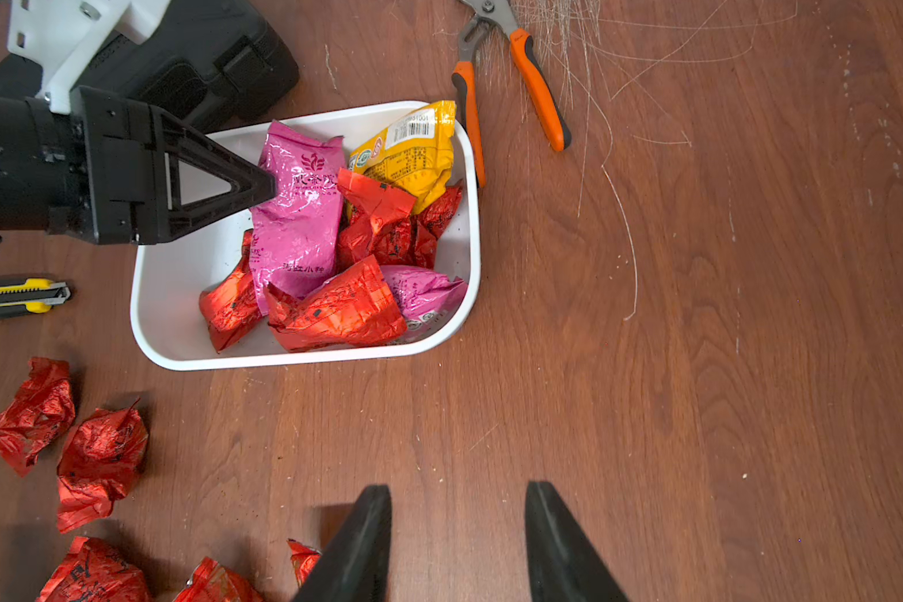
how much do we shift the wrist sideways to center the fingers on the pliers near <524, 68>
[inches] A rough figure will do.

2 right

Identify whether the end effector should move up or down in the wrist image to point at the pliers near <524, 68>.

up

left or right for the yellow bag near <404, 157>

left

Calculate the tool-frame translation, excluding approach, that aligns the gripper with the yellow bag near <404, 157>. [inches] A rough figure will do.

2 left, then 2 up

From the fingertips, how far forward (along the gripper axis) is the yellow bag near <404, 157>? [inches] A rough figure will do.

8

